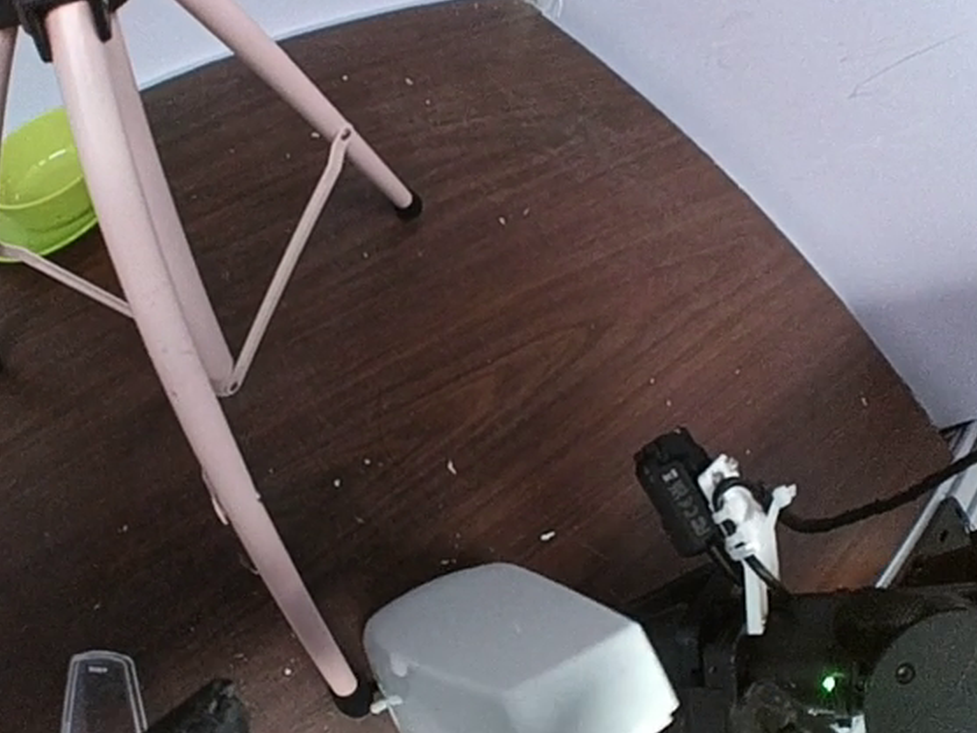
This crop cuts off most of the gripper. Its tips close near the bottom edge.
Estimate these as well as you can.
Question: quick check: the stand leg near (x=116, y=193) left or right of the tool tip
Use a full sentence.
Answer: In this image, the stand leg near (x=116, y=193) sits on the gripper's left.

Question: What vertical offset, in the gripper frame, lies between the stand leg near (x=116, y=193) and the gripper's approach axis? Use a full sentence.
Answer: The up/down offset of the stand leg near (x=116, y=193) from the tool axis, in the gripper's frame, is 0.09 m up.

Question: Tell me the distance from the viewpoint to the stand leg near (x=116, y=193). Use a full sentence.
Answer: The camera is separated from the stand leg near (x=116, y=193) by 0.12 m.

